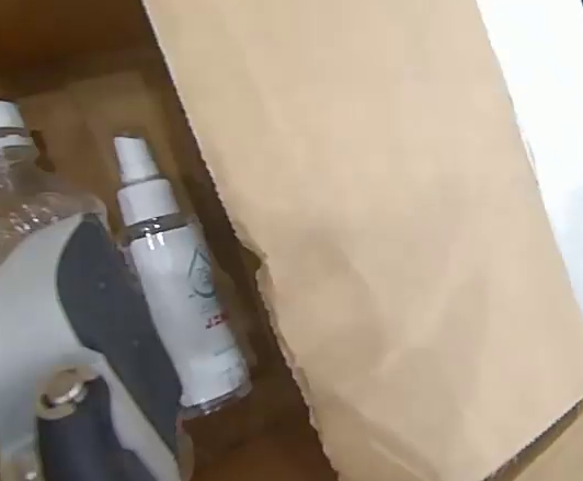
Is the small white spray bottle at 181,279 or is pixel 210,69 the farther one from the camera?
Answer: The small white spray bottle at 181,279
Which one is more in the foreground, pixel 434,247 or pixel 35,296?
Answer: Pixel 35,296
Estimate the distance that separates the small white spray bottle at 181,279 and pixel 35,296.
Answer: 17.0 cm
depth from camera for pixel 550,258
Answer: 19.8 cm
Who is nearer to the camera, pixel 306,363 or pixel 137,68?
Answer: Pixel 306,363
Range to pixel 377,480?
Answer: 17.6 cm
